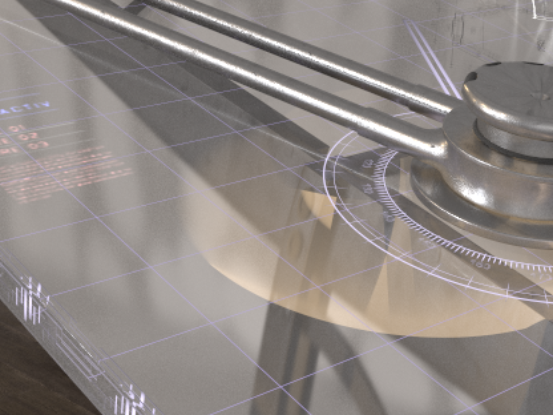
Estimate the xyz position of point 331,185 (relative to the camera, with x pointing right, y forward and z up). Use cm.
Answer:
(3, 70, 1)

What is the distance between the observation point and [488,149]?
26.6 inches

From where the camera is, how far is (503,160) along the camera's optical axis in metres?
0.67

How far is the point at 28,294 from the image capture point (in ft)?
1.92

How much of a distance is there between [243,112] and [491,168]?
0.19 m

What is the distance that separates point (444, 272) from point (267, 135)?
180 mm

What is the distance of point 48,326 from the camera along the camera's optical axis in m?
0.57

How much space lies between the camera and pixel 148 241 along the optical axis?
630mm

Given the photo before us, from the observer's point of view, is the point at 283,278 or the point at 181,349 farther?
the point at 283,278

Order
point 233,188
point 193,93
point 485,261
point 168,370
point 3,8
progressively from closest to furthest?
point 168,370 < point 485,261 < point 233,188 < point 193,93 < point 3,8

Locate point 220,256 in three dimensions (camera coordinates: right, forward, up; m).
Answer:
(-0.03, 0.62, -0.02)

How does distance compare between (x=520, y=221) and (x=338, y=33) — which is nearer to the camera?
(x=520, y=221)

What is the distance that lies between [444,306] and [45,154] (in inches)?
10.1

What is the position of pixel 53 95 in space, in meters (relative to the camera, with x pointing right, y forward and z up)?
(-0.14, 0.78, 0.07)

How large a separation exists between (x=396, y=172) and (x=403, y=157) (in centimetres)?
2

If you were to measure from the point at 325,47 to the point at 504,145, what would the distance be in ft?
0.86

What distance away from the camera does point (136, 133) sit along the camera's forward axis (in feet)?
2.43

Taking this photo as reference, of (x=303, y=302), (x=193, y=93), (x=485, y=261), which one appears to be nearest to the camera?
(x=303, y=302)

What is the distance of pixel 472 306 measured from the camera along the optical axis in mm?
600

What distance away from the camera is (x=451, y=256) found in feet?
2.11

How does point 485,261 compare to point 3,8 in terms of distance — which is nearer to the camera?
point 485,261

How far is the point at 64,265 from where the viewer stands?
23.8 inches

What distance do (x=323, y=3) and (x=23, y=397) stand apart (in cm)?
170
